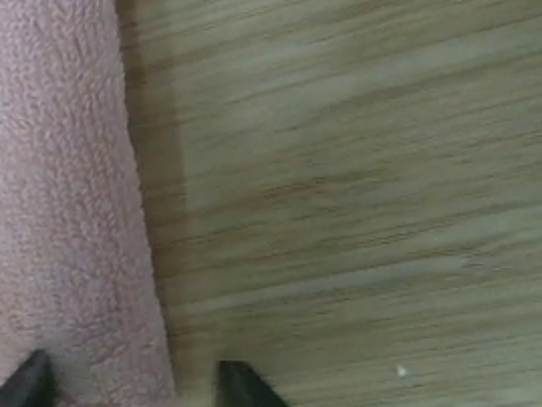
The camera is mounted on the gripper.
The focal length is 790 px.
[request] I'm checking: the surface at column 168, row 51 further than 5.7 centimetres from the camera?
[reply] Yes.
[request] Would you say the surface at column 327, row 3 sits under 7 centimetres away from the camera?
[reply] No.
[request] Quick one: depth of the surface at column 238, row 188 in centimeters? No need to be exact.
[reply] 14
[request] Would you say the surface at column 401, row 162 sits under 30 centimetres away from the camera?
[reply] Yes.
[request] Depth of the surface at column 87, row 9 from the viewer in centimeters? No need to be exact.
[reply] 13
